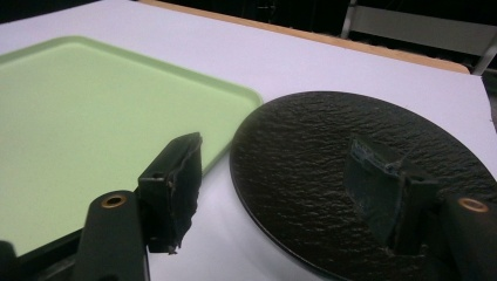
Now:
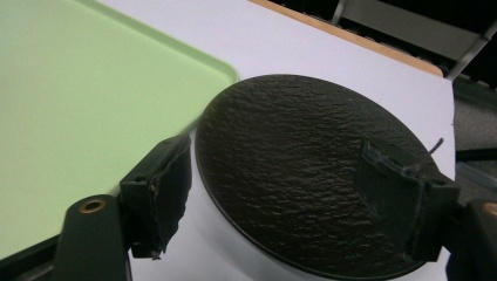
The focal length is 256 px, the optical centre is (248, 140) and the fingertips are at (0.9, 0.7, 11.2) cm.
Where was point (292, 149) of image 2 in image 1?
[325, 163]
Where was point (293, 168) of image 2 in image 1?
[329, 182]
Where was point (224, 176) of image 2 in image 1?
[262, 196]
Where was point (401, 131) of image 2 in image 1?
[436, 133]
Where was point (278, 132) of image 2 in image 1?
[308, 149]
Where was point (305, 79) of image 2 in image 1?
[326, 93]
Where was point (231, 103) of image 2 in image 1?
[259, 126]
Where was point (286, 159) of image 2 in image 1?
[321, 174]
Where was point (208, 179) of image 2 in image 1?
[247, 201]
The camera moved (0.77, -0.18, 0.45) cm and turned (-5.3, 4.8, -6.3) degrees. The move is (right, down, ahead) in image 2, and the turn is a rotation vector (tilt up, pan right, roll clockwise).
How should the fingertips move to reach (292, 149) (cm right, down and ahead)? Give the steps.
In image 1: (325, 163)
Lens distortion: small
Corrected for the turn = (325, 163) rotated by (5.3, -4.8, 6.3) degrees = (300, 146)
Parallax in x = 300 − 292 = 8 px, too small to triangulate
Estimated depth ≈ 20.9 cm
Right of the camera = (x − centre x) × depth / focal length = (292 − 248) × 20.9 / 256 = 3.6 cm
Down from the camera = (y − centre y) × depth / focal length = (149 − 140) × 20.9 / 256 = 0.7 cm
From the fingertips = (right, down, depth) − fingertips = (3.6, 0.7, 20.9) − (0.9, 0.7, 11.2) = (2.7, 0.0, 9.7) cm
Is that point where the fingertips would close? no
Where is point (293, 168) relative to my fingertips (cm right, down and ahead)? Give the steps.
In image 1: (329, 182)
Lens distortion: small
Corrected for the turn = (329, 182) rotated by (5.3, -4.8, 6.3) degrees = (302, 165)
Parallax in x = 302 − 293 = 9 px, too small to triangulate
Estimated depth ≈ 19.5 cm
Right of the camera = (x − centre x) × depth / focal length = (293 − 248) × 19.5 / 256 = 3.4 cm
Down from the camera = (y − centre y) × depth / focal length = (168 − 140) × 19.5 / 256 = 2.1 cm
From the fingertips = (right, down, depth) − fingertips = (3.4, 2.1, 19.5) − (0.9, 0.7, 11.2) = (2.5, 1.4, 8.3) cm
Is that point where the fingertips would close? no
